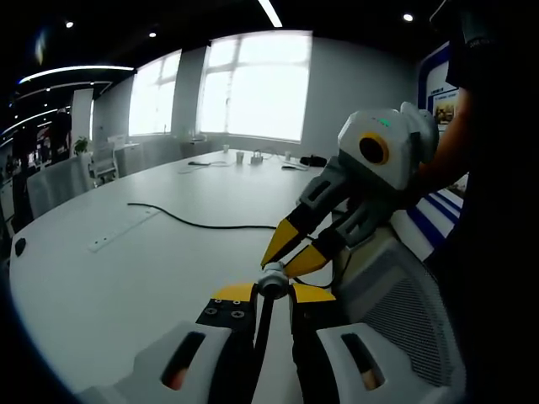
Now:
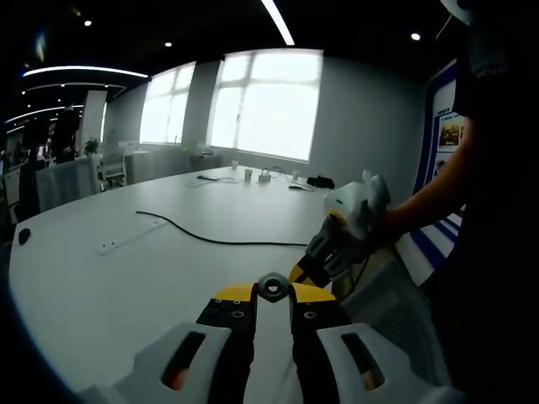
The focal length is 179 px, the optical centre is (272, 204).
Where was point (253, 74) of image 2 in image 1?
[240, 58]
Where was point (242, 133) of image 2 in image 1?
[232, 116]
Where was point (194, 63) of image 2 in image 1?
[179, 51]
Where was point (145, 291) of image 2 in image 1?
[141, 285]
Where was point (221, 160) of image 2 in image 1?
[212, 145]
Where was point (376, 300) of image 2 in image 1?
[381, 279]
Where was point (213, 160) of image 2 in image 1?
[204, 145]
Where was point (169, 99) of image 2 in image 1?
[156, 89]
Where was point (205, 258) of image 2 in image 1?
[200, 245]
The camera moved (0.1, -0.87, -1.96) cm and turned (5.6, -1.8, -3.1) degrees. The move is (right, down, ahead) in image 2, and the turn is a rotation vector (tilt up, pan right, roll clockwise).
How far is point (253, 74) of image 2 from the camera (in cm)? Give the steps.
Same point in image 1: (240, 58)
Lens distortion: too large to triangulate
Depth: about 239.5 cm
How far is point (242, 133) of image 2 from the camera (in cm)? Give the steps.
Same point in image 1: (232, 116)
Lens distortion: too large to triangulate
Depth: about 274.6 cm
